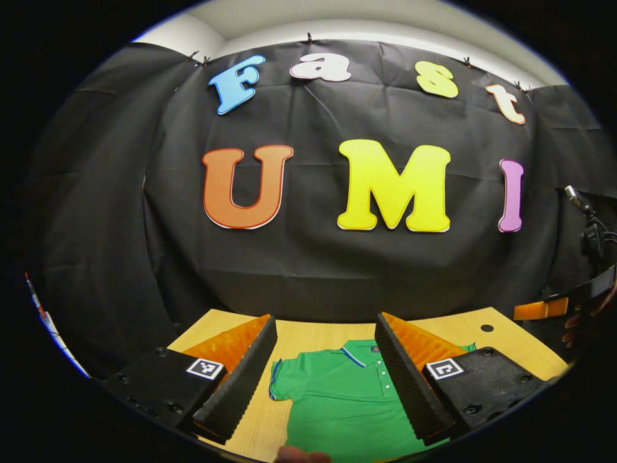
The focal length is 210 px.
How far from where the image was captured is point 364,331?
530mm

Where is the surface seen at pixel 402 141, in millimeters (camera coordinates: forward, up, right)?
(507, 305, 270)

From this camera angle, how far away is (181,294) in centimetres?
61.7

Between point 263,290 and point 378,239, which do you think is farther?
point 263,290

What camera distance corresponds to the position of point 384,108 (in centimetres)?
50.9

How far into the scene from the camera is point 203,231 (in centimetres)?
58.7

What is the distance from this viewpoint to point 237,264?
593 mm

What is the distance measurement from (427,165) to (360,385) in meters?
0.666

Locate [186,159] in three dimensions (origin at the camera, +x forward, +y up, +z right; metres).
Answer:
(0.556, 0.270, -0.415)

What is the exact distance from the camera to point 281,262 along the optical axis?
1.904 feet

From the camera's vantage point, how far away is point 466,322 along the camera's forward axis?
47.7cm

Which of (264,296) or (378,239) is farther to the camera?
(264,296)

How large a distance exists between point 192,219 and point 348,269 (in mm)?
512

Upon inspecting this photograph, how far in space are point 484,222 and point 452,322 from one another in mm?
402

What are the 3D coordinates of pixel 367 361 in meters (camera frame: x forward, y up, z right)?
(0.387, -0.356, 0.132)

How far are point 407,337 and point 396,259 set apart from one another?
0.483 metres

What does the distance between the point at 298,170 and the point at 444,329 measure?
71.5cm

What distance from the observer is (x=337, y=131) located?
53.0 cm

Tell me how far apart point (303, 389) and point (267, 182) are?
1.941 feet

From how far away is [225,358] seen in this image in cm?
8.1
